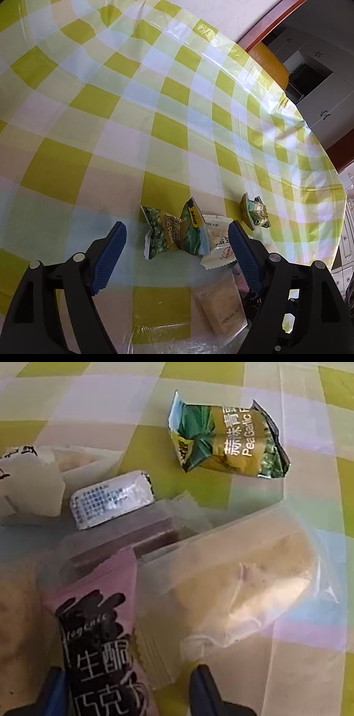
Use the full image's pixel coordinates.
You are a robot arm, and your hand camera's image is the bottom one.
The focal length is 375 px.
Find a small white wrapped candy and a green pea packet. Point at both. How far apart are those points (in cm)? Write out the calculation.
Small white wrapped candy: pixel (111, 498), depth ≈ 14.7 cm
Green pea packet: pixel (226, 440), depth ≈ 15.8 cm
Gap in the image plane ≈ 6.0 cm
Depth gap = 15.8 − 14.7 = 1.1 cm
Total distance = √(gap in the image plane² + depth gap²) = √(6.0² + 1.1²) = 6.1 cm
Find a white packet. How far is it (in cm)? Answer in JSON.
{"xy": [11, 486], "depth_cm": 13.7}
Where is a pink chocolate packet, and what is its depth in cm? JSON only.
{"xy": [114, 671], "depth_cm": 11.1}
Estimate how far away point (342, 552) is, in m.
0.148
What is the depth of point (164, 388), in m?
0.218
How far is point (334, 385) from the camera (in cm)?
20.9
